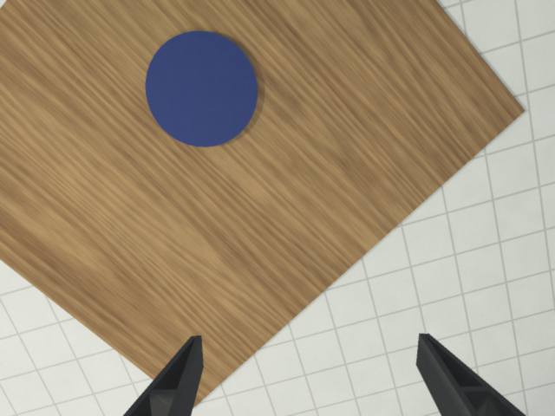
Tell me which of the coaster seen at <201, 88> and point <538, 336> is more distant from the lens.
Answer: point <538, 336>
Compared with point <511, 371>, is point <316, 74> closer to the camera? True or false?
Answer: true
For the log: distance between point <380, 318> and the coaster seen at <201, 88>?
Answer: 10.9 inches
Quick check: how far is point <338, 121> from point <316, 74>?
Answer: 1.8 inches
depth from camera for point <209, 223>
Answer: 14.5 inches
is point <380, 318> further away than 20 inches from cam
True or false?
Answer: false
